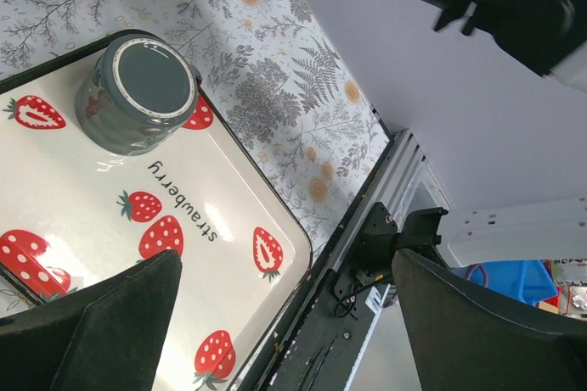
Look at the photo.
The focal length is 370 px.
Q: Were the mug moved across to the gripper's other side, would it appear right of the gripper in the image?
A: Yes
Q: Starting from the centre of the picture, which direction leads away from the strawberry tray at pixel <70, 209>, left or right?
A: Right
